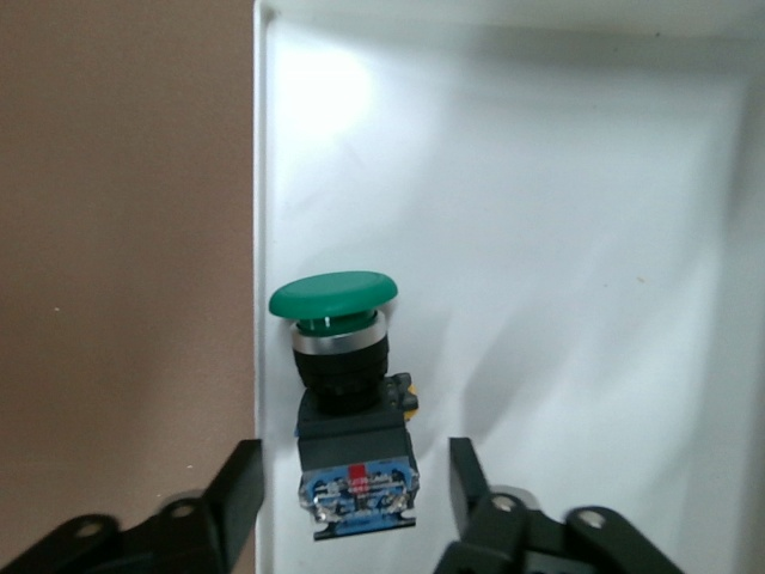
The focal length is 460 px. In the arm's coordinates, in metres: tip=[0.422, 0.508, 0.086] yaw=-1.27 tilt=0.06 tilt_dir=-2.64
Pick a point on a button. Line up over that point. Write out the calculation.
Button: at (348, 396)
Spot straight below the gripper: (354, 457)
Error right in the image ≈ -0.002 m
Error up in the image ≈ 0.023 m
Image right, in the arm's axes = (cos(yaw), sin(yaw)) = (cos(-1.27), sin(-1.27)) = (0.296, -0.955)
Image up, in the arm's axes = (-sin(yaw), cos(yaw)) = (0.955, 0.296)
Move = error right × image right + error up × image up = -0.002 × (0.296, -0.955) + 0.023 × (0.955, 0.296) = (0.021, 0.009) m
New position = tip + move = (0.422, 0.508) + (0.021, 0.009) = (0.443, 0.517) m
Distance to move = √(0.021² + 0.009²) = 0.023 m
Lined up before the move (within 0.02 m)? 0.023 ≥ 0.02, so no
